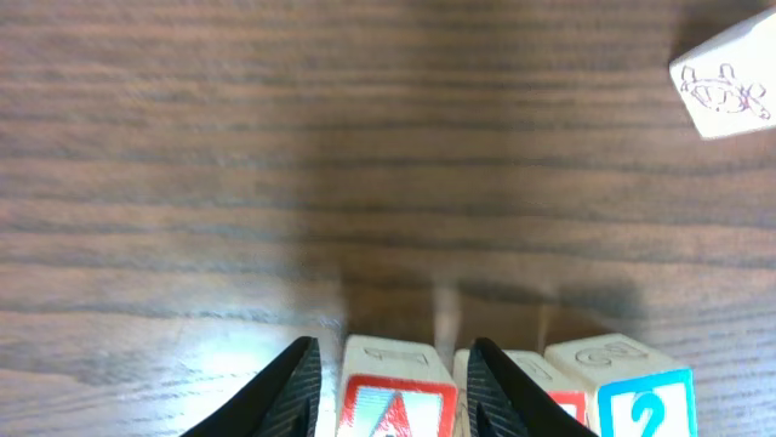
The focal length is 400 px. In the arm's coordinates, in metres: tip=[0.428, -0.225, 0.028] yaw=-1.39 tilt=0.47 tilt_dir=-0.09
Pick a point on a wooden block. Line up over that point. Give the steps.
Wooden block: pixel (723, 74)
Spot straight below the gripper: (373, 320)
Gap right in the picture: about 0.108 m
Gap up in the picture: about 0.081 m
Picture right, in the arm's axes = (cos(yaw), sin(yaw)) = (cos(-1.39), sin(-1.39)) = (0.180, -0.984)
Picture up, in the arm's axes = (-sin(yaw), cos(yaw)) = (0.984, 0.180)
Move = gap right * picture right + gap up * picture up = 0.108 * (0.180, -0.984) + 0.081 * (0.984, 0.180) = (0.099, -0.092) m
New position = tip + move = (0.428, -0.225) + (0.099, -0.092) = (0.527, -0.317) m
Length of the move = sqrt(0.099^2 + (-0.092)^2) = 0.135 m
Lined up before moving (within 0.02 m)? 0.135 >= 0.02, so no
